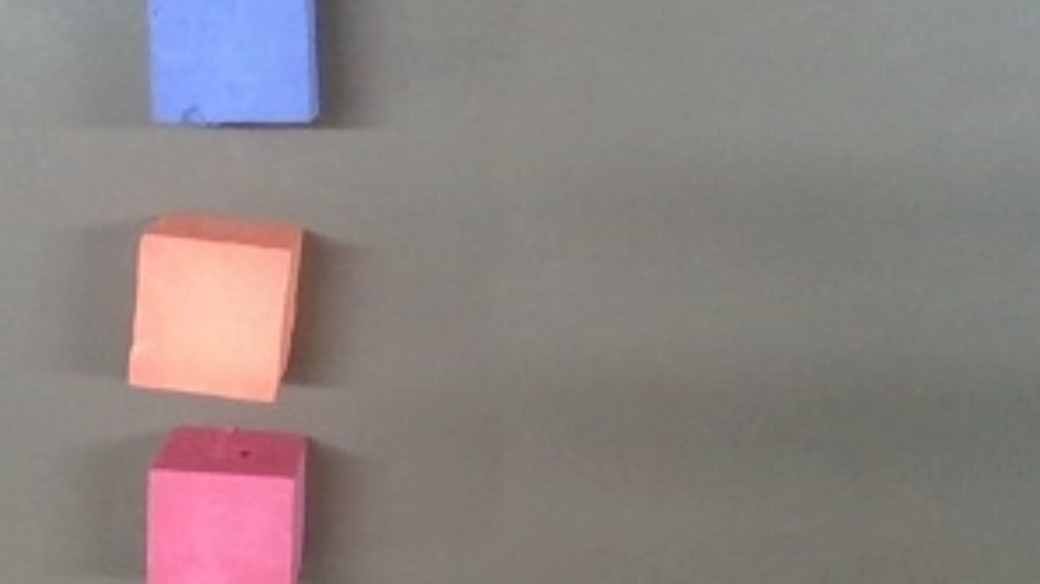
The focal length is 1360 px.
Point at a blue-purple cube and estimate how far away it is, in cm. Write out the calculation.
Location: (232, 29)
Endpoints: (152, 47), (316, 47)
Apparent size = 316 - 152 = 164 px
Physical size: about 6.4 cm
Depth = focal length * physical size / apparent size = 1360 * 6.4 / 164 = 53.1 cm
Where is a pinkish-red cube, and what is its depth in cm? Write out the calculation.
Location: (225, 526)
Endpoints: (147, 516), (304, 524)
Apparent size = sqrt((304 - 147)^2 + (524 - 516)^2) = 157 px
Physical size: about 6.5 cm
Depth = focal length * physical size / apparent size = 1360 * 6.5 / 157 = 56.3 cm
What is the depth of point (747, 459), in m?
0.604
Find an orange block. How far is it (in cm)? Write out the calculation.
Location: (218, 281)
Endpoints: (138, 297), (291, 315)
Apparent size = sqrt((291 - 138)^2 + (315 - 297)^2) = 154 px
Physical size: about 6.2 cm
Depth = focal length * physical size / apparent size = 1360 * 6.2 / 154 = 54.8 cm
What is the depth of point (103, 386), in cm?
60.9
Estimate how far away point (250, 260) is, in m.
0.540
